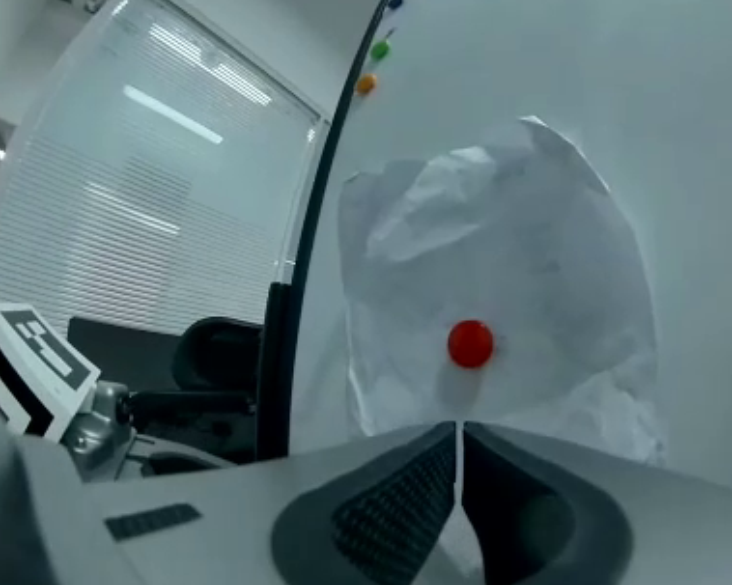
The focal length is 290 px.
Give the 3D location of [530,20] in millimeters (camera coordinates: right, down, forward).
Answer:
(139, -273, 188)

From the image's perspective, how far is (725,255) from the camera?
0.08 meters

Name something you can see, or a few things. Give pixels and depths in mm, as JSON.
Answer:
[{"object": "magnet", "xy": [468, 346], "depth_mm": 166}, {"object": "paper", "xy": [493, 271], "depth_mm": 169}]

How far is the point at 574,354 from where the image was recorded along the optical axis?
5.05 inches

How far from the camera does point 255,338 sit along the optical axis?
0.58 meters

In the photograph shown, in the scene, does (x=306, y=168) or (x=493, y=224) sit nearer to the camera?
(x=493, y=224)

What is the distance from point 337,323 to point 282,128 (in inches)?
67.77

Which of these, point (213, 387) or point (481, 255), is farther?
point (213, 387)

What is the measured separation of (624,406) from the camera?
105 mm

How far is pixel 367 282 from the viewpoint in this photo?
0.778 feet

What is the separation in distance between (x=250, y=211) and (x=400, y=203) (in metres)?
1.46

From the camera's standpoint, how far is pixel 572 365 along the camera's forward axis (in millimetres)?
128

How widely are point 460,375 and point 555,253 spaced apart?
9.6cm

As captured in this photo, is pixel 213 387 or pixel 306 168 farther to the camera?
pixel 306 168

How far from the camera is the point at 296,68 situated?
1591mm

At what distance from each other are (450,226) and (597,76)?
170mm

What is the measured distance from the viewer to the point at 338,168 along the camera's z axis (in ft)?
0.99

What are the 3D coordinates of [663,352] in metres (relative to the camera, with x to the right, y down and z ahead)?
(0.148, 0.034, 0.097)
